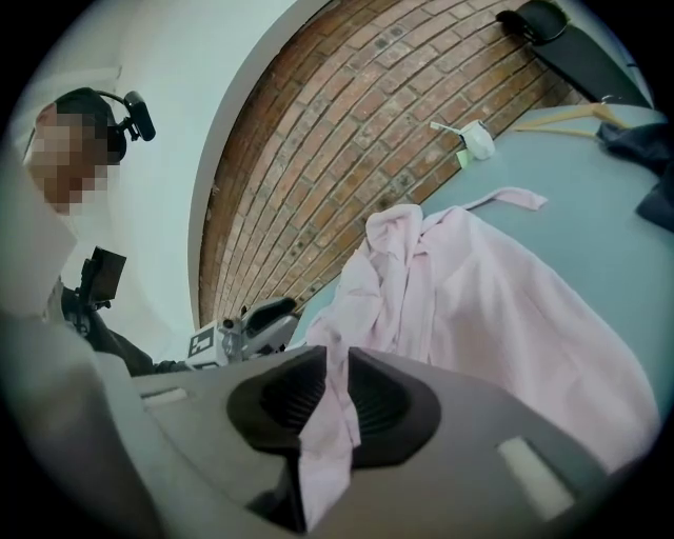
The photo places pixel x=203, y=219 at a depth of 61cm.
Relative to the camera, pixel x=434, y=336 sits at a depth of 16cm.
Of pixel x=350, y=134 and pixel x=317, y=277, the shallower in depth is pixel x=350, y=134.
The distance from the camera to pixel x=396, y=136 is 37cm.
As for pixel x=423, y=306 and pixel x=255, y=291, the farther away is pixel x=255, y=291.
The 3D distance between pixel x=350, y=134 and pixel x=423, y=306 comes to 50cm.
